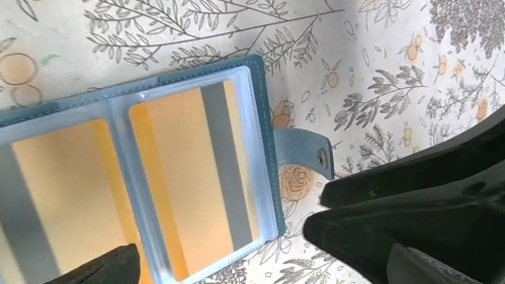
### Fingertips to the card holder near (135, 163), what's the distance? Report lengths in cm.
7.6 cm

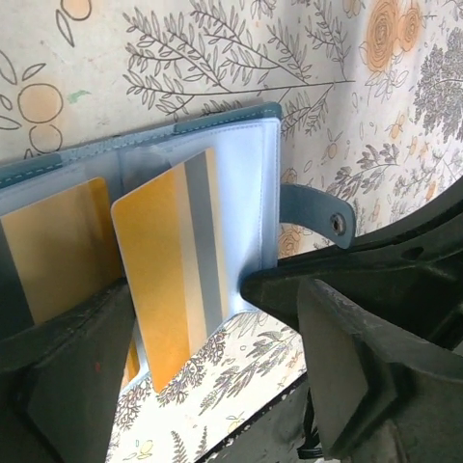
### Fingertips to the gold striped credit card near (166, 216), what's the distance? Report lengths in cm.
3.1 cm

